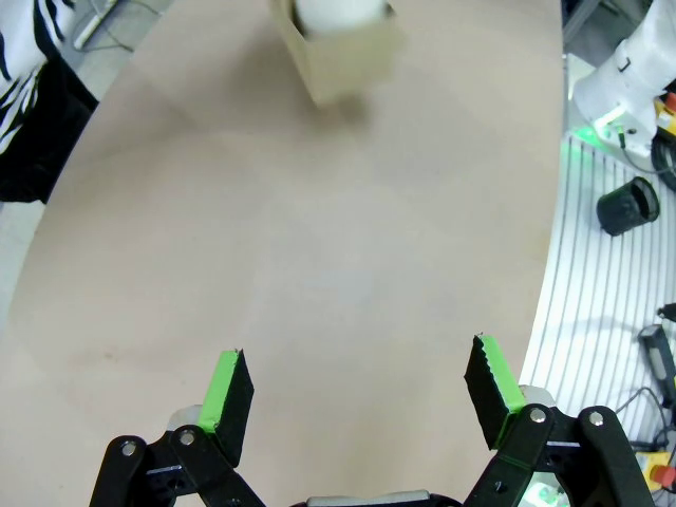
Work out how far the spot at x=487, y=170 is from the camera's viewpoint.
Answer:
43 cm
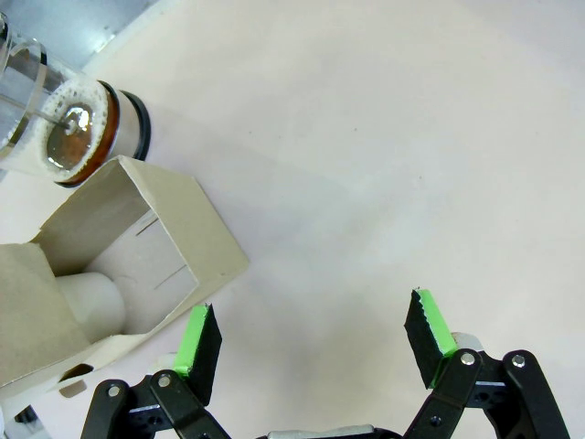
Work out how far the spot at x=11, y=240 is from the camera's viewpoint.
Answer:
29 cm
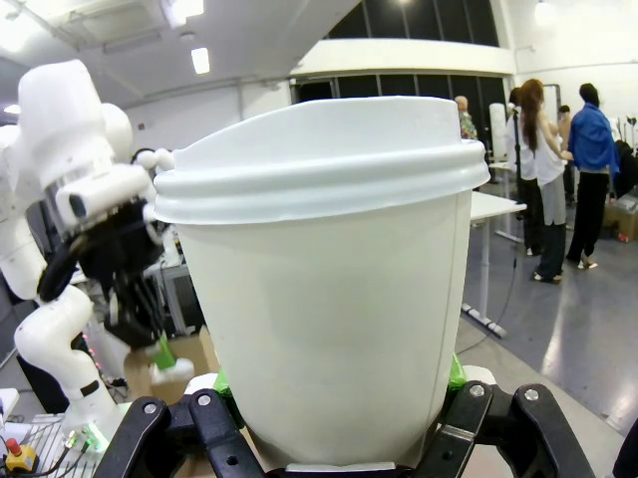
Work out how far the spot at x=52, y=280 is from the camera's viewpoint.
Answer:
25 cm
